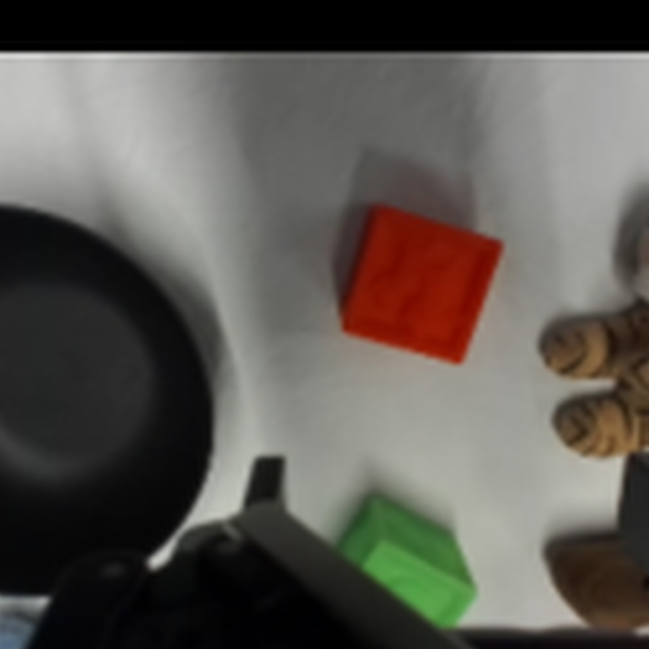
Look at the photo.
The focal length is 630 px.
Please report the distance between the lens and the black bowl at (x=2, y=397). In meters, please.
around 0.319m

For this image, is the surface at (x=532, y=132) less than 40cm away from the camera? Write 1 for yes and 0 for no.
1

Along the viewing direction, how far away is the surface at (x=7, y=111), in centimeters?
around 30.0cm

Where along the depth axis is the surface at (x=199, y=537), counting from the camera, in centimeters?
around 10.7cm

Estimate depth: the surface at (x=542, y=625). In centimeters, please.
around 34.5cm

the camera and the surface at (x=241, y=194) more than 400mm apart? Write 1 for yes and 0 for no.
0

